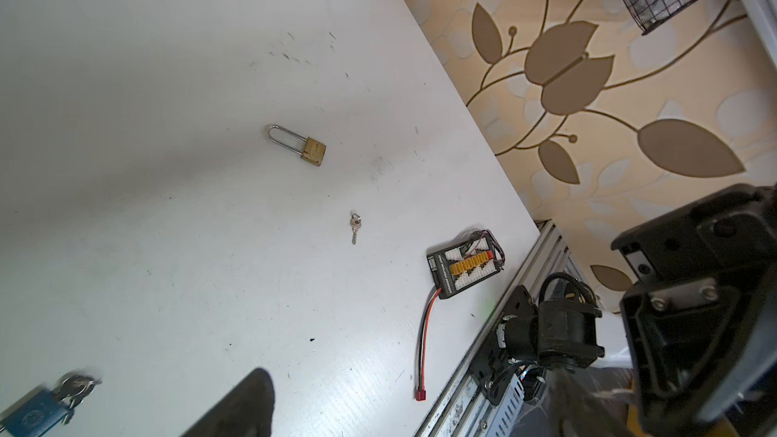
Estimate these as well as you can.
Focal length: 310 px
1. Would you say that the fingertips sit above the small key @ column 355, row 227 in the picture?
no
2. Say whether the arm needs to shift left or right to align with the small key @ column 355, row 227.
left
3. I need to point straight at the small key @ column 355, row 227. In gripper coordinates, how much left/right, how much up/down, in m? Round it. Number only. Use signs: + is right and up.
-0.07, -0.12
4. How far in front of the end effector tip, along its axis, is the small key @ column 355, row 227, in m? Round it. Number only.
0.31
